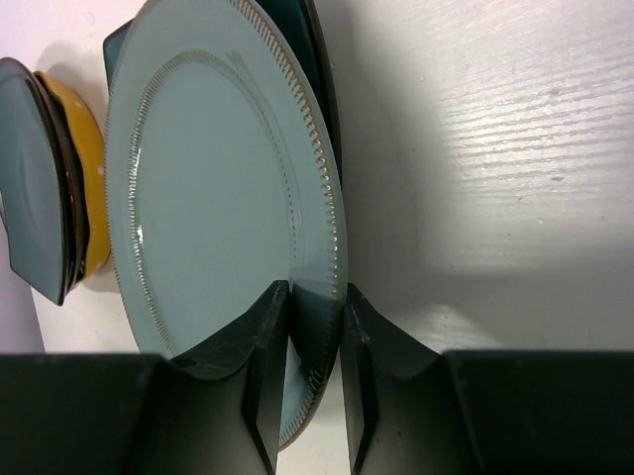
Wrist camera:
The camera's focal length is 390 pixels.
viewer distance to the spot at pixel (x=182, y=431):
1.8 in
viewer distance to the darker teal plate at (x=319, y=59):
5.7 in
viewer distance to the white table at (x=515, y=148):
4.9 in
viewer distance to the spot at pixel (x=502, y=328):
5.4 in
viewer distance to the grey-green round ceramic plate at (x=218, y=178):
7.2 in
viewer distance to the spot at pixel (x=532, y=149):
4.7 in
